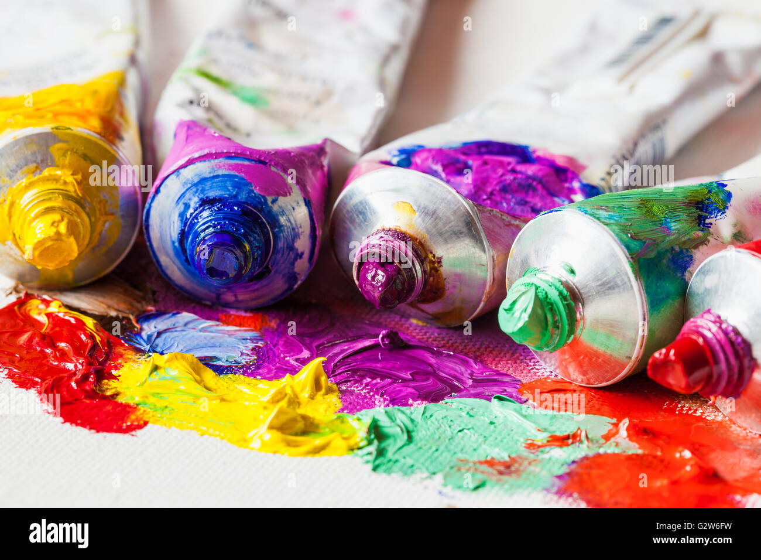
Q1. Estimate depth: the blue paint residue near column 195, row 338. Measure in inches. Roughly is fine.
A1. 8 inches

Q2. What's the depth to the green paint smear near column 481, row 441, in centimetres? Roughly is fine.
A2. 19 centimetres

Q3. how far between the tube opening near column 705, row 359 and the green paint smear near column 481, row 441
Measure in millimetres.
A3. 35 millimetres

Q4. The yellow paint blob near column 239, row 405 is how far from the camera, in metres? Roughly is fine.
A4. 0.20 metres

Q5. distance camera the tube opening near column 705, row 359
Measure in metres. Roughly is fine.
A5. 0.18 metres

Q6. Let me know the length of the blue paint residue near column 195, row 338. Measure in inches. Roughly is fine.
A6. 1 inch

